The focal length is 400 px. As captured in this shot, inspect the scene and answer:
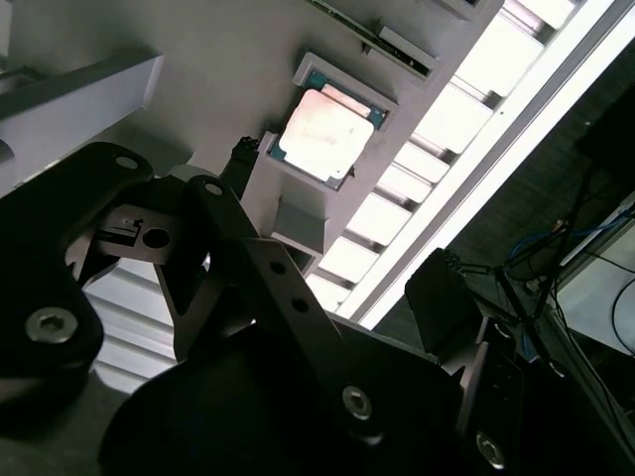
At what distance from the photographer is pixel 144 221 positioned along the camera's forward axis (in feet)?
0.34

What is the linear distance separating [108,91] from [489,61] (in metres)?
0.19

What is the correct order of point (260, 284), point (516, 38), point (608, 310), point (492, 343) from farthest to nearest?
point (608, 310) > point (516, 38) > point (492, 343) > point (260, 284)

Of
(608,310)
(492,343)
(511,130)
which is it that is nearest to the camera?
(492,343)

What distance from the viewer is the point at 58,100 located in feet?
0.45

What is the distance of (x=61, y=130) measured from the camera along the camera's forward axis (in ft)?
0.48

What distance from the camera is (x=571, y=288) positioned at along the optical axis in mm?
1181

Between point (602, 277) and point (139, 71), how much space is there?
1361 mm

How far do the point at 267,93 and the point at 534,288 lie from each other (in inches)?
52.11

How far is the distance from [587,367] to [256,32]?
3.904 ft

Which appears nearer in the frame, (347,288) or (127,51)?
(127,51)

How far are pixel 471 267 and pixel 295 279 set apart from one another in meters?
1.27

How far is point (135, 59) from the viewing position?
0.20 metres

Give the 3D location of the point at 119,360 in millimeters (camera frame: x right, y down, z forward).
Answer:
(-182, 115, 362)

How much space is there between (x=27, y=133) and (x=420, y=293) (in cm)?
14.7

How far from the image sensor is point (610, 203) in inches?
45.30

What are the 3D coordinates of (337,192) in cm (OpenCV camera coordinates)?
(1.3, -2.6, 23.8)

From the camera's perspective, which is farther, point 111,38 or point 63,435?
point 111,38

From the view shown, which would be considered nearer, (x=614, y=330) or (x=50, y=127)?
(x=50, y=127)

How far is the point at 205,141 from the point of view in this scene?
0.781 feet

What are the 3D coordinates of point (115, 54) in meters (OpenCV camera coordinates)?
(-0.110, -0.100, 0.213)

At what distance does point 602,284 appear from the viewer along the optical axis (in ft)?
3.84

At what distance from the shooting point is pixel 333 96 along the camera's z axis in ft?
0.68
